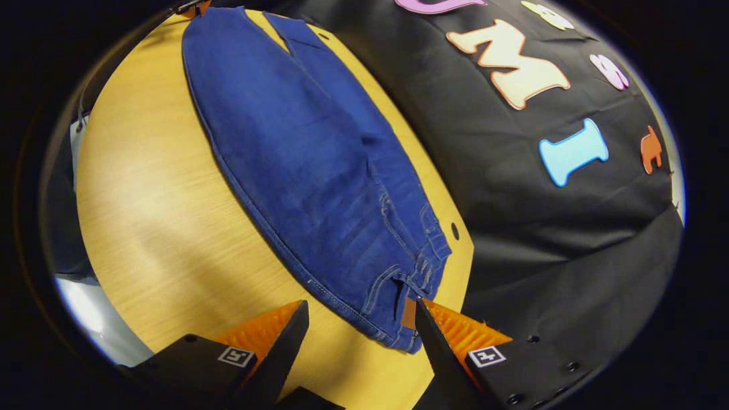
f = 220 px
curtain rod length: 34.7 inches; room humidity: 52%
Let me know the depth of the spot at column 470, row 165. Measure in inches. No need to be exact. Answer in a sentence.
The camera is separated from the spot at column 470, row 165 by 23 inches.
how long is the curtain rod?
the curtain rod is 34.7 inches long.
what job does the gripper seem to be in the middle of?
it seems to be handling or folding a piece of clothing laid out on a table.
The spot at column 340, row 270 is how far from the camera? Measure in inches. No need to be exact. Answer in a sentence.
The depth of the spot at column 340, row 270 is 8 inches.
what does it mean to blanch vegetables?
boil them briefly, then cool in ice water
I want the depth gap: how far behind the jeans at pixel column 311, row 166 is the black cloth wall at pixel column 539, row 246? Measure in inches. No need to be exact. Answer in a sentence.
The depth of the black cloth wall at pixel column 539, row 246 exceeds that of the jeans at pixel column 311, row 166 by 15 inches.
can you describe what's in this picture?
a fisheye view shows two orange-padded gripper fingers by a pair of blue jeans on a light wooden table, with colorful letters and small shapes on black fabric beside it.
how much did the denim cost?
can't tell from the photo
